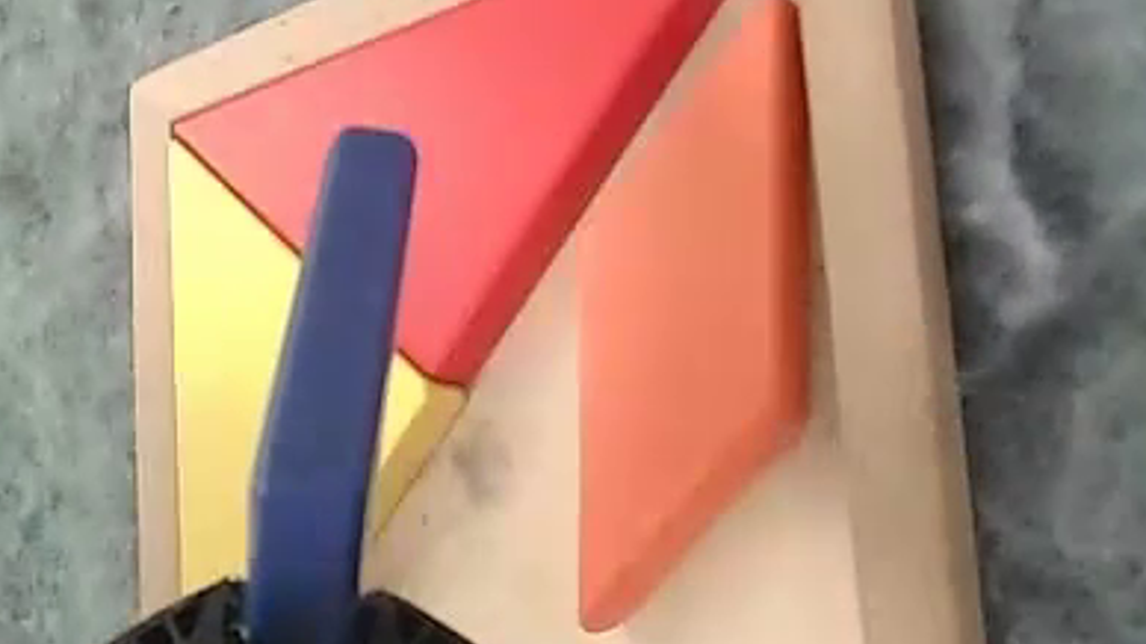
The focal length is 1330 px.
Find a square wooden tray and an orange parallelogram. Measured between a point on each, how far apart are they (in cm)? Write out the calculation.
Square wooden tray: pixel (908, 450), depth: about 13.6 cm
Orange parallelogram: pixel (698, 302), depth: about 15.1 cm
Gap across the image: about 2.4 cm
Depth gap = 15.1 - 13.6 = 1.5 cm
Distance = sqrt(gap across the image^2 + depth gap^2) = sqrt(2.4^2 + 1.5^2) = 2.8 cm
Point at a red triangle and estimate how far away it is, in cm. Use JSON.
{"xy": [524, 110], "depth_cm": 16.8}
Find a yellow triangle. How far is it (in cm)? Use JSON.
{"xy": [208, 388], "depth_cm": 20.2}
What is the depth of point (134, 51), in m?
0.234
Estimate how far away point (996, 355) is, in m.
0.138
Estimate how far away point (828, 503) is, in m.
0.147
